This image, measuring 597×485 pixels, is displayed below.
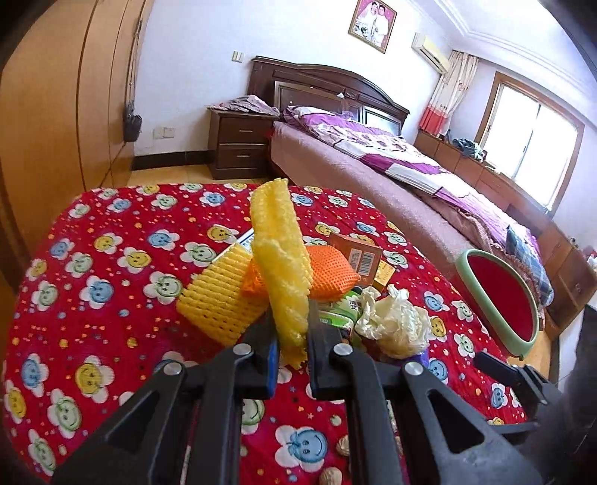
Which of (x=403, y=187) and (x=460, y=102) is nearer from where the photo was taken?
(x=403, y=187)

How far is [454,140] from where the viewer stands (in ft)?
7.74

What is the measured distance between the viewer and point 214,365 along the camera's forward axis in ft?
0.22

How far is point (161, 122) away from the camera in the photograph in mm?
1355

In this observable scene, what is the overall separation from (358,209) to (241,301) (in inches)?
12.12

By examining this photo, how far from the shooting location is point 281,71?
1.51 meters

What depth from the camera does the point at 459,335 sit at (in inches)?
8.37

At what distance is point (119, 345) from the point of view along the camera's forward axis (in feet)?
0.42

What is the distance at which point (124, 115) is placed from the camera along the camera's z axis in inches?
34.52

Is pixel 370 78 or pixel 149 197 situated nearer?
pixel 149 197

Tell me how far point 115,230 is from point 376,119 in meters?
2.74

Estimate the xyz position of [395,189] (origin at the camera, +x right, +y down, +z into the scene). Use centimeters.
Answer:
(45.3, -26.1, 95.1)

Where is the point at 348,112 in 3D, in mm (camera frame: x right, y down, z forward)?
(517, -1310, 1930)

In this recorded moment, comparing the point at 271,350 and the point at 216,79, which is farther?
the point at 216,79

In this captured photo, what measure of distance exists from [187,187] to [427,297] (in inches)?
15.33

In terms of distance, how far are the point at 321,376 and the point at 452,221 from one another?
3.239ft

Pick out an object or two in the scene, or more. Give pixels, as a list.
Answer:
- yellow foam net sleeve (280,256)

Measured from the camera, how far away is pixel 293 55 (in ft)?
4.80
